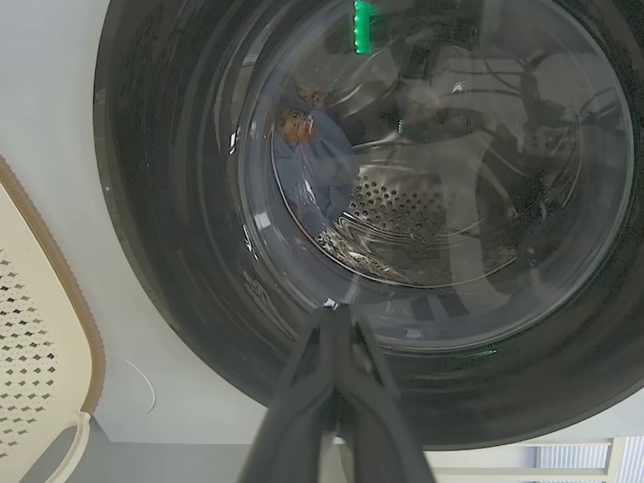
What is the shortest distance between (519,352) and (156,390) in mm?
381

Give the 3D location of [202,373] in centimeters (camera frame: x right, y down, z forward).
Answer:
(-12.5, 13.8, 46.8)

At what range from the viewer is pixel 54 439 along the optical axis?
1.251ft

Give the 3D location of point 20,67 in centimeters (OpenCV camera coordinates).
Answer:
(-22.5, -13.0, 33.4)

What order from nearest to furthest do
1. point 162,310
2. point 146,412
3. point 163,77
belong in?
point 163,77 < point 162,310 < point 146,412

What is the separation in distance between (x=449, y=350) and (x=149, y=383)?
1.075 ft

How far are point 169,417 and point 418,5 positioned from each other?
1.605ft

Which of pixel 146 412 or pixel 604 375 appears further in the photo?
pixel 146 412

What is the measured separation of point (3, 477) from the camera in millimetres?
348

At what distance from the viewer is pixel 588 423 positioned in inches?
15.73

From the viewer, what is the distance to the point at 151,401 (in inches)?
20.12

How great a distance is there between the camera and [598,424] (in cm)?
39.6

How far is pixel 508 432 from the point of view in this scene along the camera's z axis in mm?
360

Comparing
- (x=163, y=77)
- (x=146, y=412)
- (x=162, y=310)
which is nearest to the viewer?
(x=163, y=77)

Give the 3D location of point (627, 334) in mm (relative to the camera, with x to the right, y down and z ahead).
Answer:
(224, 69, 311)

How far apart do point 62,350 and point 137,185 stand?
198mm

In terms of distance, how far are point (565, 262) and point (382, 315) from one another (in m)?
0.159

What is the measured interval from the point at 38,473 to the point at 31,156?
260 mm

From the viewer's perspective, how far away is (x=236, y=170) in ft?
1.111

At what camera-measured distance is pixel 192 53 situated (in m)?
0.276

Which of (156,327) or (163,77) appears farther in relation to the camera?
(156,327)

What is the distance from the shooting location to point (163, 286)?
1.198ft
